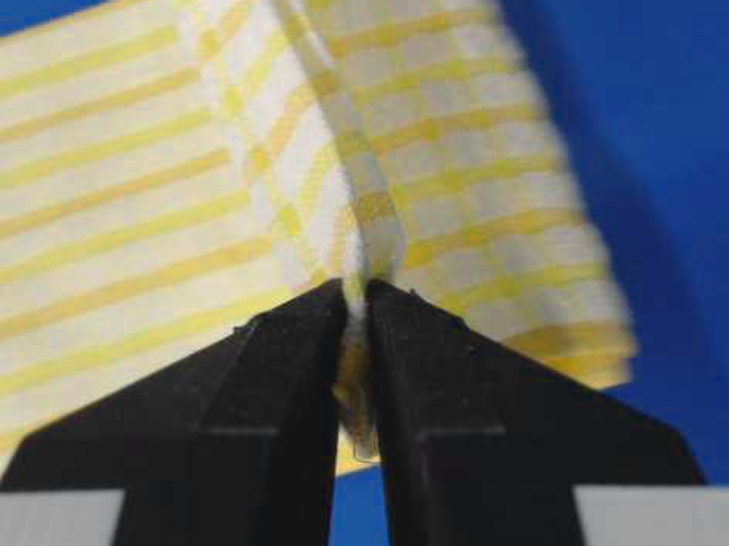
Q: Please report the distance between the lens and the spot at pixel x=610, y=215. (in cm) Tell me briefly.
A: Somewhere near 23.6 cm.
Q: For this image, determine the depth of the spot at pixel x=715, y=101. (in cm) Tell me briefly.
A: 24.1 cm, roughly.
Q: How much distance separates the camera from the spot at pixel x=519, y=131? (in cm) Tell me briefly.
A: Somewhere near 24.3 cm.
